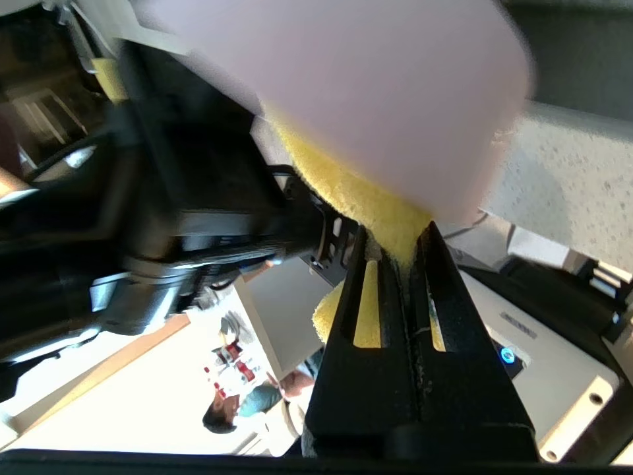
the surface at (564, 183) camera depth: 29 centimetres.
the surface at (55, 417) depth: 359 centimetres.
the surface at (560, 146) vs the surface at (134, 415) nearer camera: The surface at (560, 146).
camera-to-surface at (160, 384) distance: 384 centimetres.
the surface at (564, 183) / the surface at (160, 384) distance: 408 centimetres.
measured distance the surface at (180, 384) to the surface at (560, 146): 409 centimetres.
